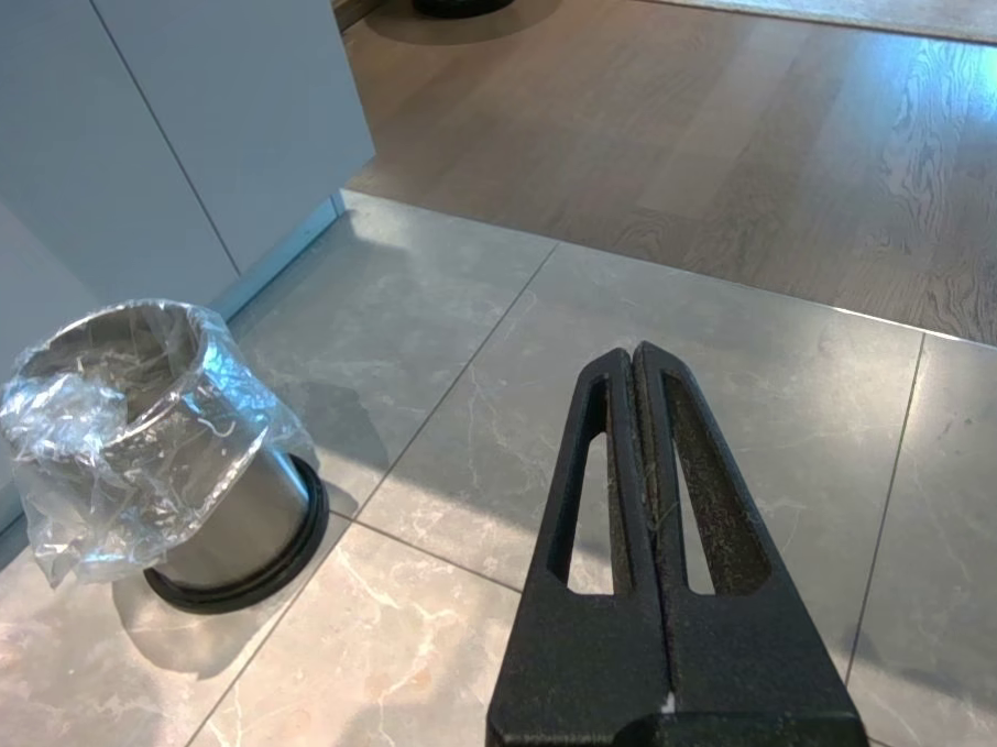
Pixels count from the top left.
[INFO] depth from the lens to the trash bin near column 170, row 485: 64 centimeters
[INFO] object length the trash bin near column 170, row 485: 35 centimeters
